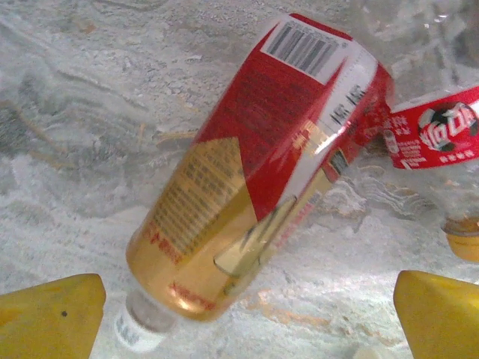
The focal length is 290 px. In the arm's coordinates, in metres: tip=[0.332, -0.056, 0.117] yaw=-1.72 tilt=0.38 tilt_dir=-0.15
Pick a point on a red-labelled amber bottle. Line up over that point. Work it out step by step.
Red-labelled amber bottle: at (254, 172)
Where the gripper would land: (247, 254)
Error right in the picture ≈ 0.004 m
Error up in the picture ≈ 0.037 m
Picture right, in the arm's axes = (cos(yaw), sin(yaw)) = (cos(-1.72), sin(-1.72)) = (-0.149, -0.989)
Picture up, in the arm's axes = (-sin(yaw), cos(yaw)) = (0.989, -0.149)
Move = error right · picture right + error up · picture up = 0.004 · (-0.149, -0.989) + 0.037 · (0.989, -0.149) = (0.036, -0.009) m
Target = tip + move = (0.332, -0.056) + (0.036, -0.009) = (0.368, -0.065) m
Length of the move = √(0.036² + (-0.009)²) = 0.037 m
Already lined up (within 0.02 m)? 0.037 ≥ 0.02, so no
